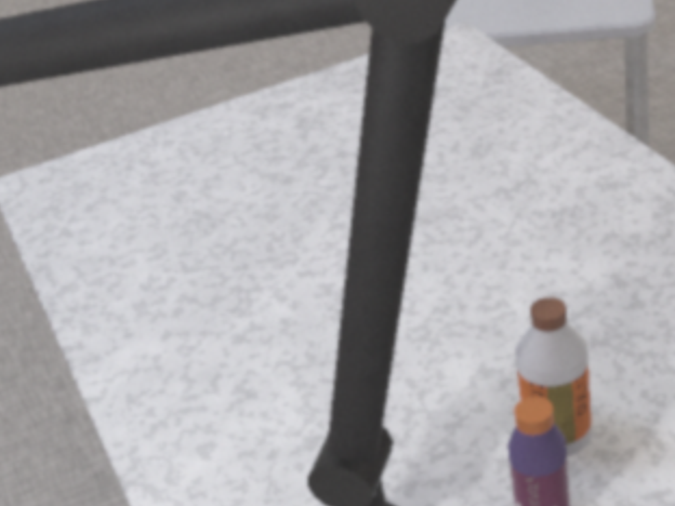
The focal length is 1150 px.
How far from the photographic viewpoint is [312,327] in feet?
3.97

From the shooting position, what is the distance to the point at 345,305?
30.15 inches

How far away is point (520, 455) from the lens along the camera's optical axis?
0.88m

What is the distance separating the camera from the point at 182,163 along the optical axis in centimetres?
154.3

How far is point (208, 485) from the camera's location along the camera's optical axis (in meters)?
1.04

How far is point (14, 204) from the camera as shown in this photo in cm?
152.7

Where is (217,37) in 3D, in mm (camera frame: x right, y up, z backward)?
(-65, 119, -668)

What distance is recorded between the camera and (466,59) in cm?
165.5

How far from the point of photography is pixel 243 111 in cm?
163.5
